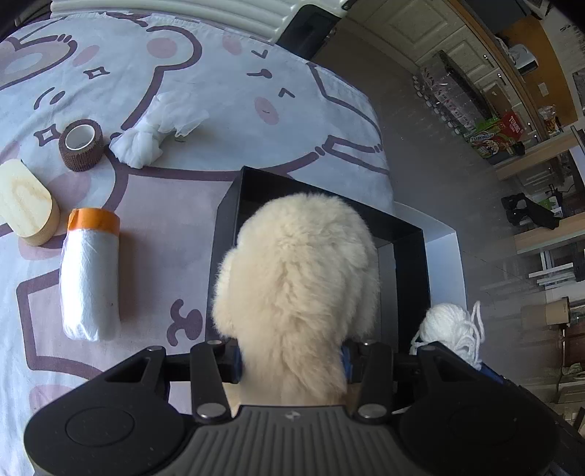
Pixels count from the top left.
**What's the depth to the point at (x=485, y=209)?**
roughly 107.5 centimeters

**If I'm looking through this camera, how far away is the point at (x=63, y=250)?**
roughly 14.1 centimeters

**The point at (x=503, y=249) farther than the point at (x=177, y=370) by?**
roughly 102.0 centimeters

**what is the distance from camera to the point at (x=433, y=60) minus the distance to the point at (x=267, y=80)**
roughly 58.8 centimeters

